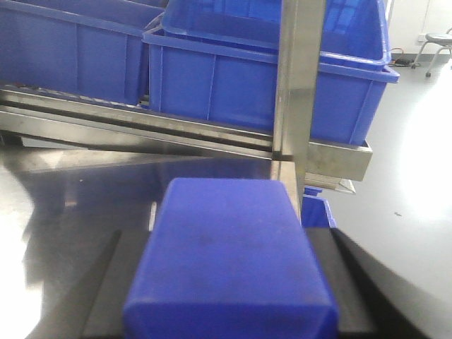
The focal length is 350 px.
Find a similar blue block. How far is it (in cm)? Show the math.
Location: (228, 270)
Endpoints: (142, 258), (315, 258)
Apparent size = 315 - 142 = 173 px
Actual size ≈ 4.0 cm
Depth = focal length × actual size / apparent size = 350 × 4.0 / 173 = 8.1 cm
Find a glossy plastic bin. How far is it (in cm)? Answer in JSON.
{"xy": [80, 47], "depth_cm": 69.9}
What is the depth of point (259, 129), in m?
0.674
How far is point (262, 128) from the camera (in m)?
0.678
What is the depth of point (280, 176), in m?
0.574
